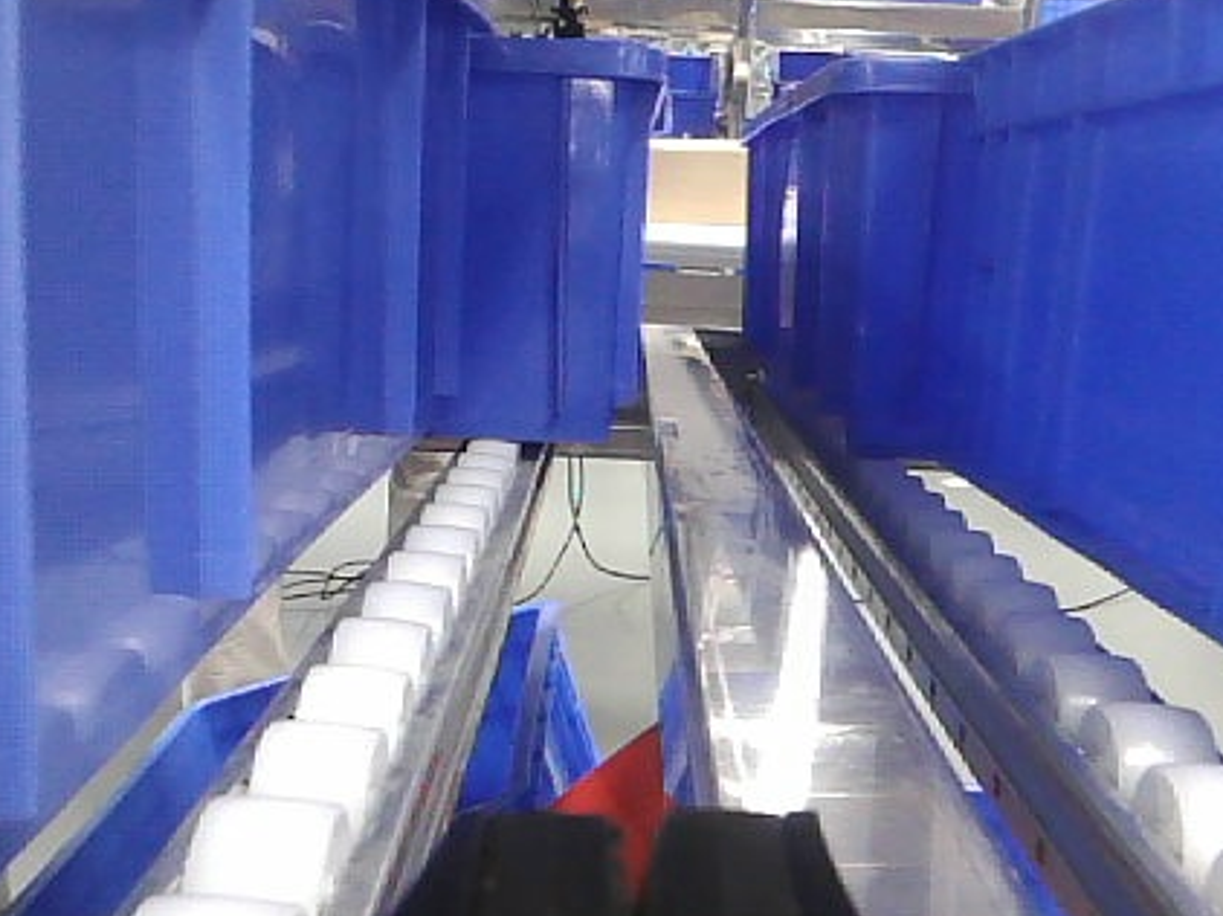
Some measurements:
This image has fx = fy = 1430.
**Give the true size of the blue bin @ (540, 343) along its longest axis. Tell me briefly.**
Probably 7.0 in.

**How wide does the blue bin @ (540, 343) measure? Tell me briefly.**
Close to 3.1 in.

